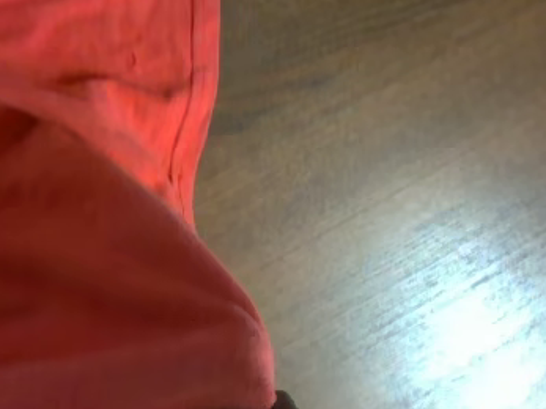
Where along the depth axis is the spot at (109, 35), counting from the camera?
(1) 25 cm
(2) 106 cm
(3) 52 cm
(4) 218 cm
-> (1) 25 cm
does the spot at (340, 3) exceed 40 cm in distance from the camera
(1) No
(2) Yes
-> (1) No
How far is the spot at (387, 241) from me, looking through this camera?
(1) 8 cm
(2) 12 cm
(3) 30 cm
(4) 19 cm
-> (3) 30 cm
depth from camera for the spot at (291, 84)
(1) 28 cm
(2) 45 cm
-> (1) 28 cm
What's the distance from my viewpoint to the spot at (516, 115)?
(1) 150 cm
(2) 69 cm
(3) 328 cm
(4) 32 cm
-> (4) 32 cm
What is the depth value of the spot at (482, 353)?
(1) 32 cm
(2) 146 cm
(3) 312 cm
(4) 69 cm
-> (1) 32 cm
